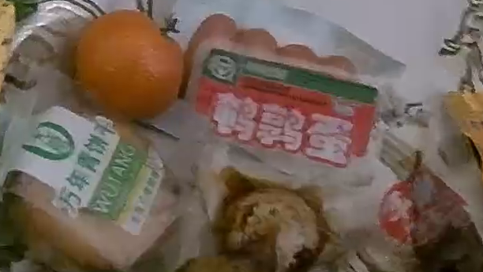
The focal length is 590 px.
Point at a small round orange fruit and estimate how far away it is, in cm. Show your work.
Location: (130, 68)
Edge pixels: (88, 25), (169, 106)
Apparent size = sqrt((169 - 88)**2 + (106 - 25)**2) = 115 px
Physical size ~ 3.7 cm
Depth = focal length * physical size / apparent size = 590 * 3.7 / 115 = 19.0 cm
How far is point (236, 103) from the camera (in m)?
0.188
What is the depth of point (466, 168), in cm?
22.2
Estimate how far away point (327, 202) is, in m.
0.175
